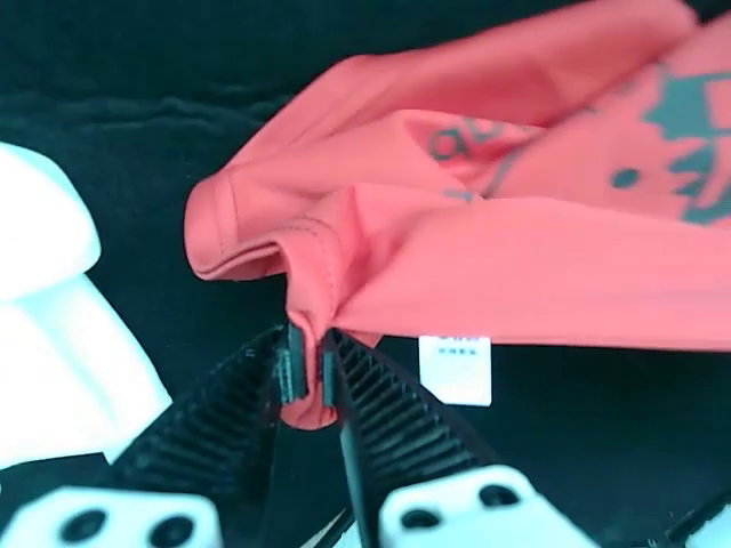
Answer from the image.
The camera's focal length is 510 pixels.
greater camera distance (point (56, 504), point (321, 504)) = Point (321, 504).
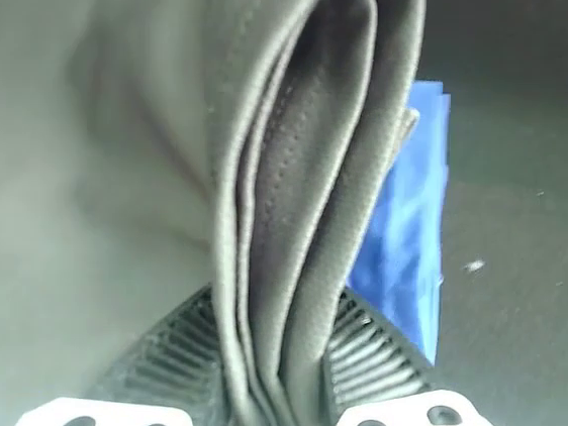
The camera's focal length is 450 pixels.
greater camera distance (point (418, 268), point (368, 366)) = Point (418, 268).
